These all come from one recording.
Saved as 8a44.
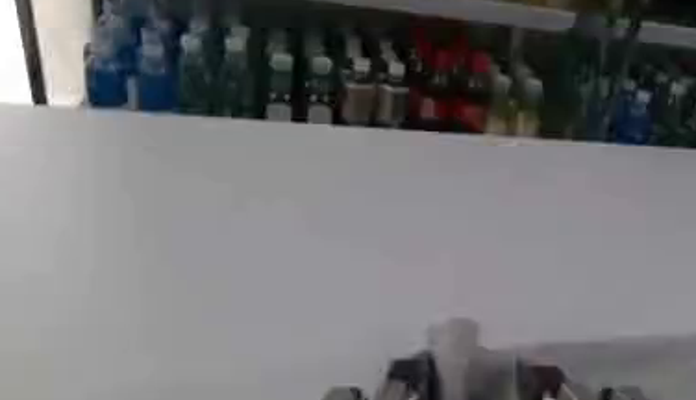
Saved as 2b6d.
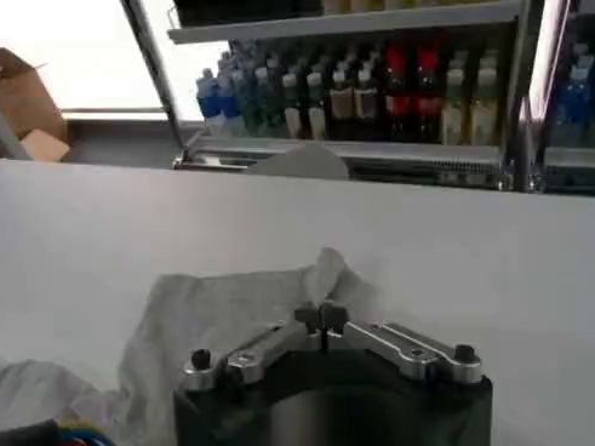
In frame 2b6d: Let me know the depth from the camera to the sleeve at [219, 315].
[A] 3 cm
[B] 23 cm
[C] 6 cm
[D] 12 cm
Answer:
[B]
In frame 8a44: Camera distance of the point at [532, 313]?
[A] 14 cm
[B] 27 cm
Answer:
[B]
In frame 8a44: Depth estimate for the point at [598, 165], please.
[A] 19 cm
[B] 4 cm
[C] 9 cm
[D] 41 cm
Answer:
[D]
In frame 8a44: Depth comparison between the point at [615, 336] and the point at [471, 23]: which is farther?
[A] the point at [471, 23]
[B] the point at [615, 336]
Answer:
[A]
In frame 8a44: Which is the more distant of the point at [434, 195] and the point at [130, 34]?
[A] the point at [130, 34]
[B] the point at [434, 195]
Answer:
[A]
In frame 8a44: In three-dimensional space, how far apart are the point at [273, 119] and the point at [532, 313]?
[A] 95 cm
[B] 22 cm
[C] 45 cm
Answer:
[A]
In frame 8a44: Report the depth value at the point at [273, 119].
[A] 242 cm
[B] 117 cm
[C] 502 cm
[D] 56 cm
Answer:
[B]
